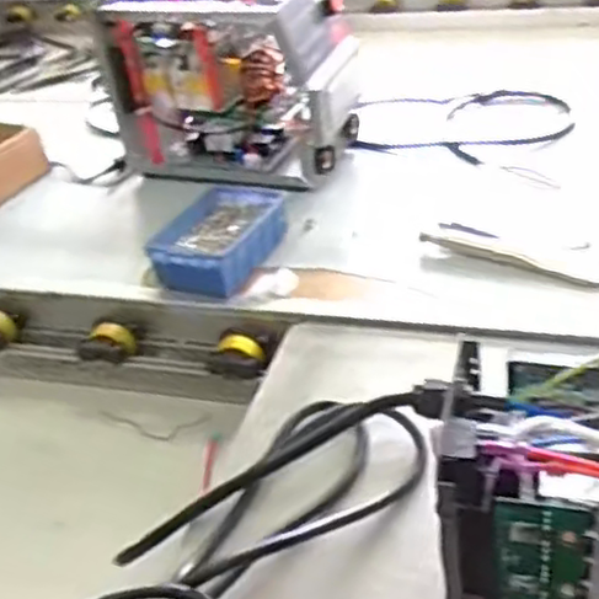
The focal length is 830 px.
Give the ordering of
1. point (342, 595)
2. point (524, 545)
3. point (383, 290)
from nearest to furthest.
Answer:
point (524, 545), point (342, 595), point (383, 290)

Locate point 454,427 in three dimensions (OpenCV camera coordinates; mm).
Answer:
(84, 69, 450)

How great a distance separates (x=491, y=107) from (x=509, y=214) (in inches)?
11.41

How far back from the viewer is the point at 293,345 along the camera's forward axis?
0.779 metres

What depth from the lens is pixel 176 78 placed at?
100.5 cm

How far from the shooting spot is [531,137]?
1075 mm

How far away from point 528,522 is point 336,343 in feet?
1.136

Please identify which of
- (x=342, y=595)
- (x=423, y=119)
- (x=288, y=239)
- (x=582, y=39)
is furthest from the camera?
(x=582, y=39)

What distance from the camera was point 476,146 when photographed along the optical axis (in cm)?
105.6

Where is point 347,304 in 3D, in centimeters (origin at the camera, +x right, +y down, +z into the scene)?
(4.8, 0.5, 83.5)

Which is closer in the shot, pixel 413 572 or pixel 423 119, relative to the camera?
pixel 413 572

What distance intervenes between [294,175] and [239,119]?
0.097m

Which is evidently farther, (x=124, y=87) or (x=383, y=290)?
(x=124, y=87)

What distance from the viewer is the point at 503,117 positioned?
3.639 ft

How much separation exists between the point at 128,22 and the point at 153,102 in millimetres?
99

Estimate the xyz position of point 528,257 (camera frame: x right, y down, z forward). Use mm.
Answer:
(232, -42, 834)

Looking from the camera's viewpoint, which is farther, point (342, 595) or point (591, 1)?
point (591, 1)

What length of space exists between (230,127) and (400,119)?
239 mm

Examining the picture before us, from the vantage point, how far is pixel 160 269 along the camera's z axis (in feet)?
2.820

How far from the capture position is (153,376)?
34.98 inches

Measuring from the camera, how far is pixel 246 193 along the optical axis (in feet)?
3.101

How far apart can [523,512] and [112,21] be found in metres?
0.784

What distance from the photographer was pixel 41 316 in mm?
934
